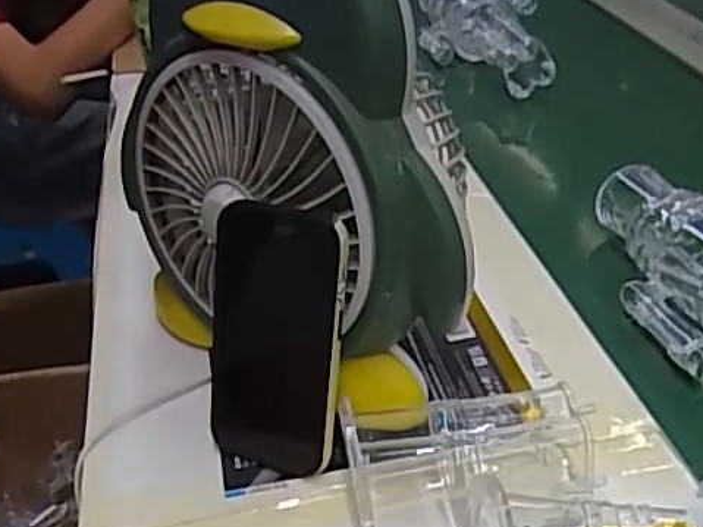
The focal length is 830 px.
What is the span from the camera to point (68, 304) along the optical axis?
4.148ft

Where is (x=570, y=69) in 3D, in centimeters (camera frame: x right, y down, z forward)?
(23.2, -20.6, 90.4)

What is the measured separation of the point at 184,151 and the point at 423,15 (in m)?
0.68

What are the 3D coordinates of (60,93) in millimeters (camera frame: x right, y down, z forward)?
(-373, -218, 1059)

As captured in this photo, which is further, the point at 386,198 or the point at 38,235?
the point at 38,235

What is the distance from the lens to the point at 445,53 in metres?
0.98

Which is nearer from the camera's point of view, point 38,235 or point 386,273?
point 386,273

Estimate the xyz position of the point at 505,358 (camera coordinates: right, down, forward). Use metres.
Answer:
(0.102, 0.064, 0.556)

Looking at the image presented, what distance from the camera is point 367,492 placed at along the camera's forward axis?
1.456 ft

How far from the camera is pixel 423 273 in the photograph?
47.8 cm

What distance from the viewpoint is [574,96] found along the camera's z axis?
0.92 m

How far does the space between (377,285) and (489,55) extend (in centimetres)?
57.1

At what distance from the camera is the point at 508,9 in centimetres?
97.0

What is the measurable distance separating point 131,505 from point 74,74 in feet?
2.37

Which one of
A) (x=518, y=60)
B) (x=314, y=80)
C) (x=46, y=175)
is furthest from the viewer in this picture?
(x=46, y=175)

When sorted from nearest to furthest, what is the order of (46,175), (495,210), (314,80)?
(314,80) → (495,210) → (46,175)

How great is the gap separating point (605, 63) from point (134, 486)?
0.70 m

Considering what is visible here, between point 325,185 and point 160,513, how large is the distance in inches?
8.08

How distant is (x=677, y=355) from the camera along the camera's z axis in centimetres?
52.4

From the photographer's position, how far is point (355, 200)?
426 mm

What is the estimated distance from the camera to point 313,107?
1.394ft

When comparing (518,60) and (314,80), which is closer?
(314,80)

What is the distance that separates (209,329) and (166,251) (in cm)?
6.1
